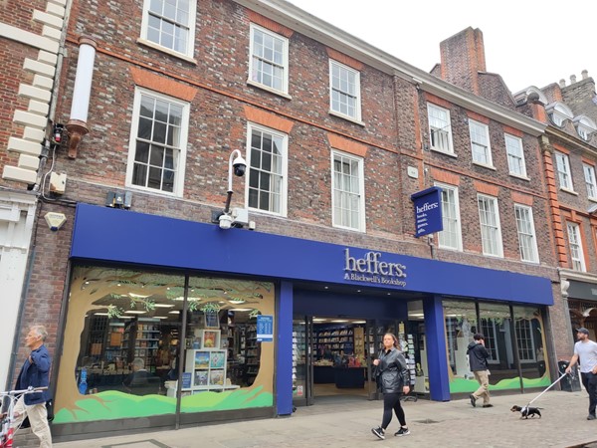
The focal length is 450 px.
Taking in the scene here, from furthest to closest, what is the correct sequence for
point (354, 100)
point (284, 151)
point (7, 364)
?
point (354, 100) > point (284, 151) > point (7, 364)

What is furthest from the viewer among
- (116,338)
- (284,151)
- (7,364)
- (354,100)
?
(354,100)

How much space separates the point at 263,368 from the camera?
31.2ft

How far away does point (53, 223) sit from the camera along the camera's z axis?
7.39 m

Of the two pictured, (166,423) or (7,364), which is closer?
(7,364)

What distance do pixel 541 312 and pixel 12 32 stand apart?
1669 cm

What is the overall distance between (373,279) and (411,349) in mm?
3514

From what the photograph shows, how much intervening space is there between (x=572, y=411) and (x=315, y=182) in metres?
7.95

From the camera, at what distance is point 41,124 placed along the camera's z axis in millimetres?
7605

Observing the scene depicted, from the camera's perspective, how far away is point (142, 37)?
9.36 m

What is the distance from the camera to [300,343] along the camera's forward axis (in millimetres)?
11328

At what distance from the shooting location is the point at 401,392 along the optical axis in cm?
757

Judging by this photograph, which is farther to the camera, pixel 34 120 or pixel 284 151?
pixel 284 151

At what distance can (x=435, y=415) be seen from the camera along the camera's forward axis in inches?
390

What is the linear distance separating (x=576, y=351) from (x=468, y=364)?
13.4 feet

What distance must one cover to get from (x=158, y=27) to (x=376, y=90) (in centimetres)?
643

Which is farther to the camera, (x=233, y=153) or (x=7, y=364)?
(x=233, y=153)

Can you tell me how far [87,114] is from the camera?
26.3ft

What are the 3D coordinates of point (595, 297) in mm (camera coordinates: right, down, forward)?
(11457, 2821, 17266)

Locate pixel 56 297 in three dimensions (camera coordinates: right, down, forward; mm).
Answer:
(-3965, 1197, 7324)

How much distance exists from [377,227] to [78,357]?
7.70m

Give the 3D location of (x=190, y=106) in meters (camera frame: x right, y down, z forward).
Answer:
(-2.32, -2.54, 9.62)

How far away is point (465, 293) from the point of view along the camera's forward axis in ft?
42.3
